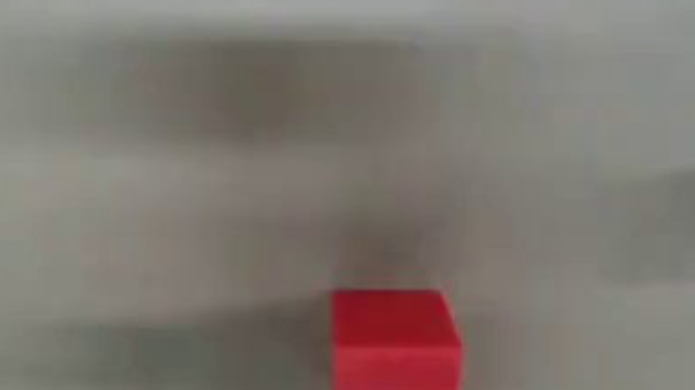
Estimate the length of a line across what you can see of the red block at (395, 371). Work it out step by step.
Physical size ≈ 3.4 cm
Edges: (333, 371), (460, 371)
Size in pixels = 460 - 333 = 127 px
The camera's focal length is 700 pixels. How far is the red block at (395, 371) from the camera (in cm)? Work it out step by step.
Depth = focal length * physical size / size in pixels = 700 * 3.4 / 127 = 18.7 cm
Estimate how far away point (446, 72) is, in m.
0.20
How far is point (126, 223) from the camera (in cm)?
20.8
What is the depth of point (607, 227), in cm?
21.2
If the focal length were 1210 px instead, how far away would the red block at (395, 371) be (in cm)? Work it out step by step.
Depth = focal length * physical size / size in pixels = 1210 * 3.4 / 127 = 32.4 cm
